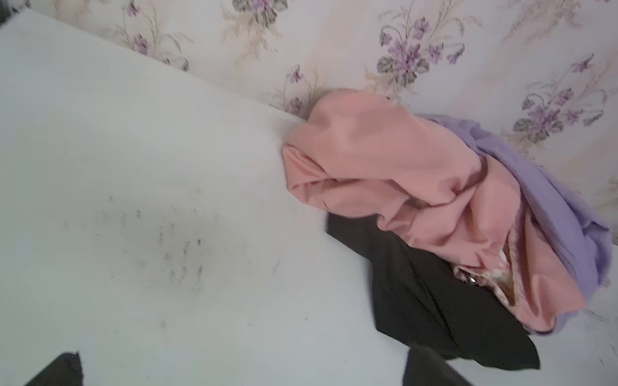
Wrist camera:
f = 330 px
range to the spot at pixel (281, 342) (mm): 304
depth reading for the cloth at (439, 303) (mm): 362
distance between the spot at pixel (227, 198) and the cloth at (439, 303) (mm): 235
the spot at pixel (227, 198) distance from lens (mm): 354
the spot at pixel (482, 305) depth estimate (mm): 370
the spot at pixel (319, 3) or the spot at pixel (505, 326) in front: spot at pixel (505, 326)
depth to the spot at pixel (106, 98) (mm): 346
